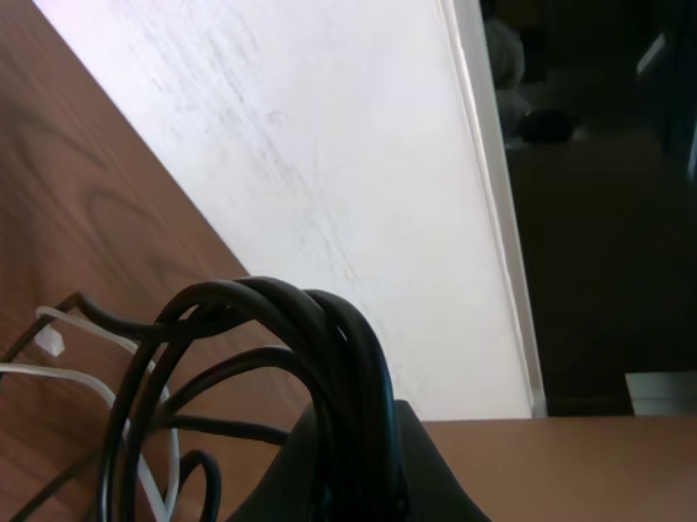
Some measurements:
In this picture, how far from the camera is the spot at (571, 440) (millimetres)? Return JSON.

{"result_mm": 879}

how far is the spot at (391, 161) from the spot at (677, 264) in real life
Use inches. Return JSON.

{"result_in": 29}

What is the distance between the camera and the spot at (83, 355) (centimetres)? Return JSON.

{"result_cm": 44}

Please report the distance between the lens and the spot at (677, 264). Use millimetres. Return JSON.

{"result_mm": 906}

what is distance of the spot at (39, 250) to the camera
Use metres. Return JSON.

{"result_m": 0.41}

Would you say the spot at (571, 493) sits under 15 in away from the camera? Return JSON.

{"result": false}

